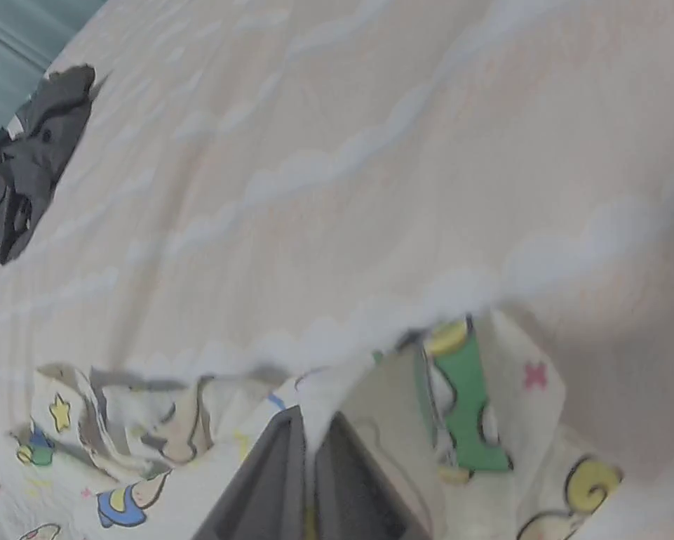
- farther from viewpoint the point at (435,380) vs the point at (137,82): point at (137,82)
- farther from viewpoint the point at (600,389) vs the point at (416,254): point at (416,254)
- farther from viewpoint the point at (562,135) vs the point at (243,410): point at (243,410)
